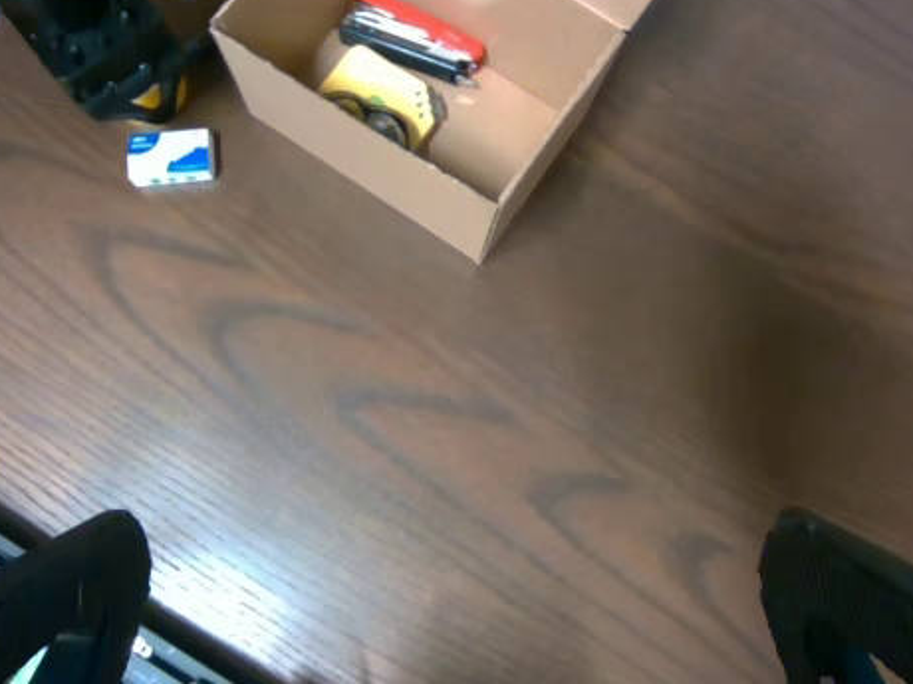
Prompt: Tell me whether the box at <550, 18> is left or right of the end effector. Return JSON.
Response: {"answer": "right"}

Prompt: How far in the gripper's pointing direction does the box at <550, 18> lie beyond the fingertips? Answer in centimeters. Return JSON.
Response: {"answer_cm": 35.8}

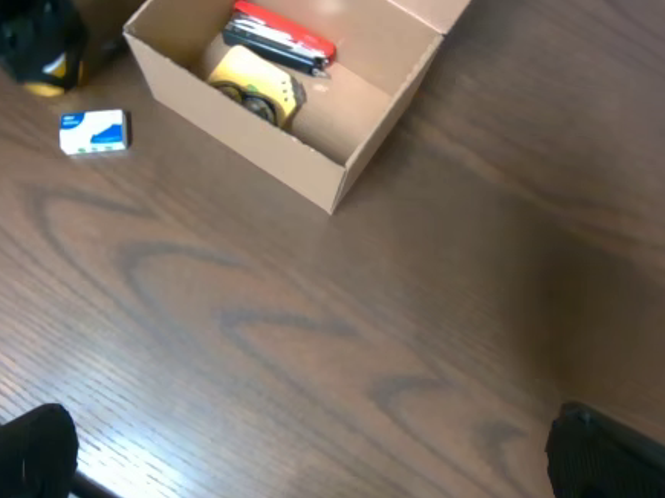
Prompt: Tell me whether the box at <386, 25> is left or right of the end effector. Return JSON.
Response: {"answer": "right"}

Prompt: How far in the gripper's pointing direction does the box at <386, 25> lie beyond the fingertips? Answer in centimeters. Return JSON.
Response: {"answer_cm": 35.8}

